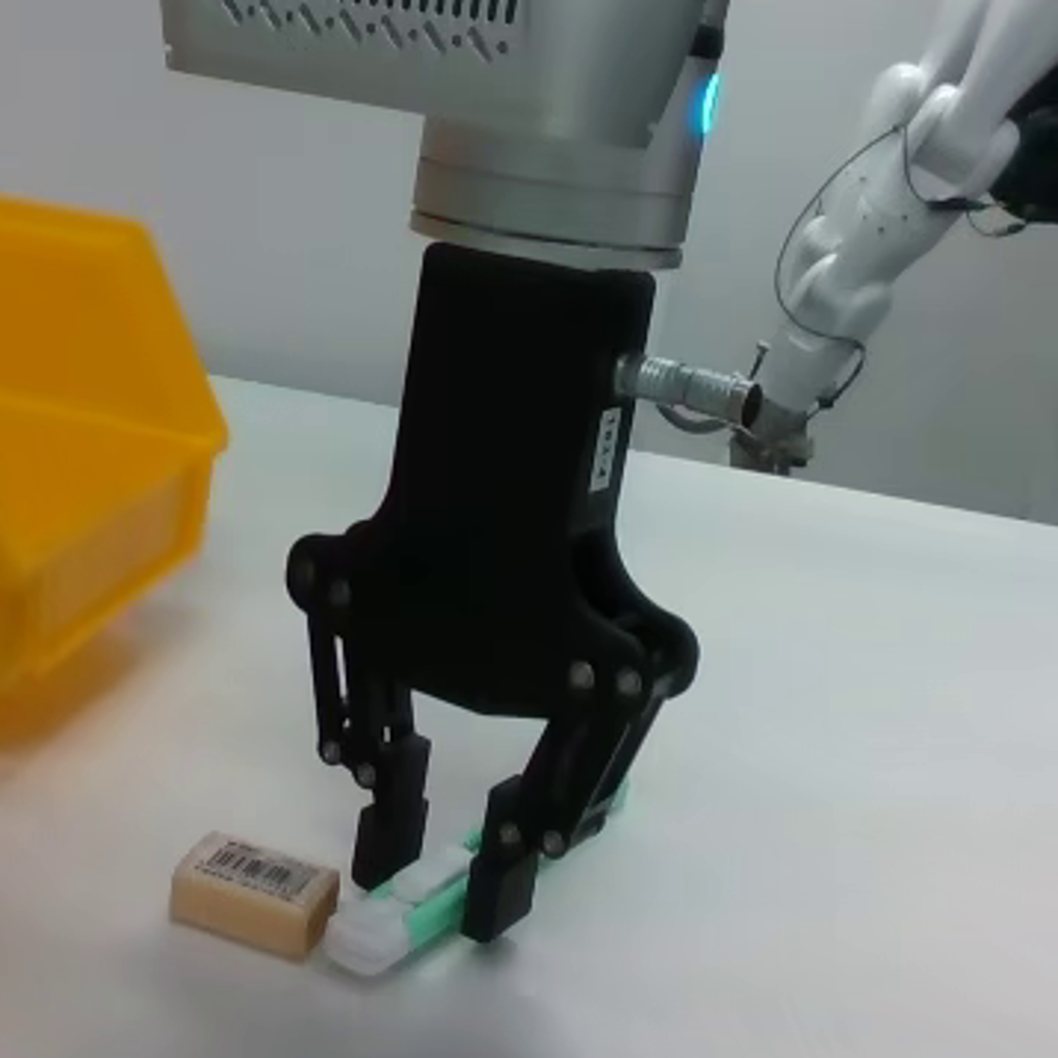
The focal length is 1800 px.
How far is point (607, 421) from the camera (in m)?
0.338
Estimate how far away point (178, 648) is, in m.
0.536
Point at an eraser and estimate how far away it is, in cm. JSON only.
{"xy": [255, 896], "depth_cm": 38.5}
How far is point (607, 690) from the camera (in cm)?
34.4
